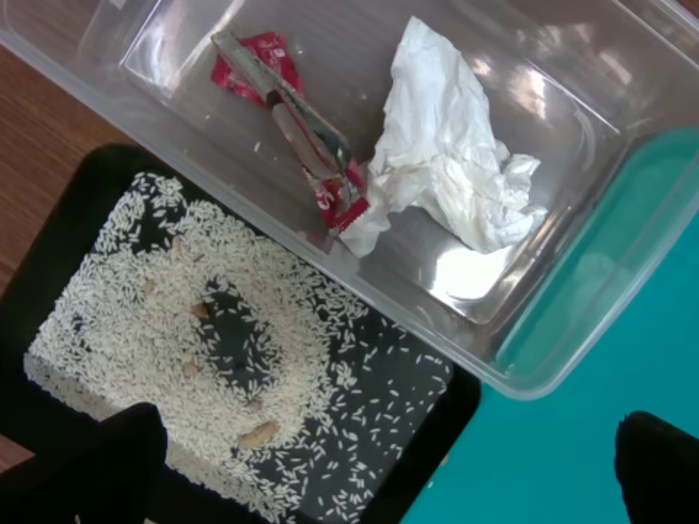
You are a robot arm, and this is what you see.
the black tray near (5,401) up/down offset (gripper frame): down by 137 mm
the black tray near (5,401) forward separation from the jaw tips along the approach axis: 156 mm
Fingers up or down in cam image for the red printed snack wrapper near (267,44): up
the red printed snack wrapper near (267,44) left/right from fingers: left by 76 mm
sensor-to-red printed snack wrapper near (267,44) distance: 282 mm
